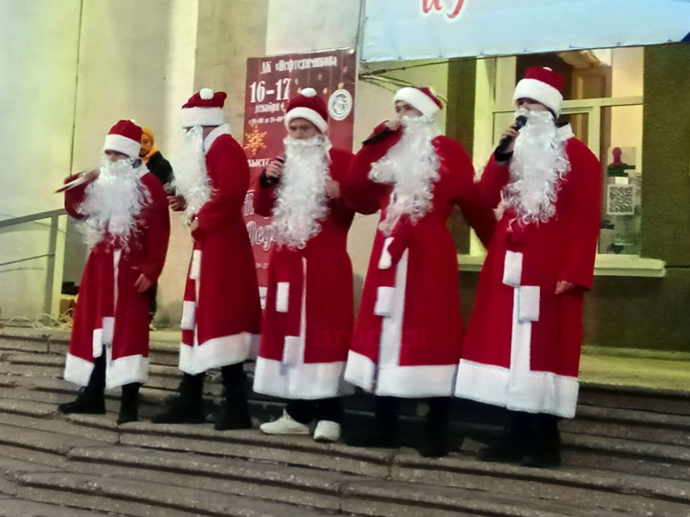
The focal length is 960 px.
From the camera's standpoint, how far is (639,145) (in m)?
7.58

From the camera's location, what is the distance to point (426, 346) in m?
4.35

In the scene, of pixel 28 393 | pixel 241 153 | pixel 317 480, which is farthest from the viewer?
pixel 28 393

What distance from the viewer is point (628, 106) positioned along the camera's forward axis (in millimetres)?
7712

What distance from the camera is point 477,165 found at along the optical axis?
27.3ft

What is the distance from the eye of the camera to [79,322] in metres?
5.61

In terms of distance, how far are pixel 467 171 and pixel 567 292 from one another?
0.83 m

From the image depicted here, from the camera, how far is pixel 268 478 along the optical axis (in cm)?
442

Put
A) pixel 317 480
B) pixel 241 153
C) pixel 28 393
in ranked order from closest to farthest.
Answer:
pixel 317 480, pixel 241 153, pixel 28 393

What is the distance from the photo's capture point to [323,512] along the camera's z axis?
4.15 m

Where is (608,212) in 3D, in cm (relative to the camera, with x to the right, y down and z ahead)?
(211, -36, 767)

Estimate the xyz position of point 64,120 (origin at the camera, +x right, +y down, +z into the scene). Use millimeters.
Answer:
(-2794, -1370, 9610)

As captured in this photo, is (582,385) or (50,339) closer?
(582,385)

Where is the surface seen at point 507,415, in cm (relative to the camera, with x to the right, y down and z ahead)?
(74, 71, 438)

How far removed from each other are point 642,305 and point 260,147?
314cm

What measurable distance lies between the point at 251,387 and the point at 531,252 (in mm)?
2126

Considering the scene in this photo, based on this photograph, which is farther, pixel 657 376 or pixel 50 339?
pixel 50 339

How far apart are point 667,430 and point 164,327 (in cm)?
564

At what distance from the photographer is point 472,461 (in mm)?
4226

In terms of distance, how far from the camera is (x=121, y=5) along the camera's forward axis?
9778 mm

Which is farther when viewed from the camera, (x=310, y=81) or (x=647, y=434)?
(x=310, y=81)

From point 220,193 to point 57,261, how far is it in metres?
4.78

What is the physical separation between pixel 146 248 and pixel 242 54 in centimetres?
379
